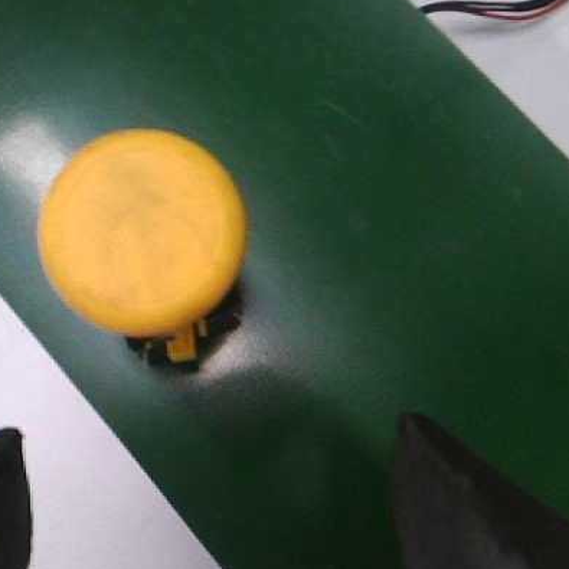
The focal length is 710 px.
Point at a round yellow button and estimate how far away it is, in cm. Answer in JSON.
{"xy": [141, 231], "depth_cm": 9.1}
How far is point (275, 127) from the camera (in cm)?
20.8
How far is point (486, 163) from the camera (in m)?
0.204
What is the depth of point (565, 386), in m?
0.194
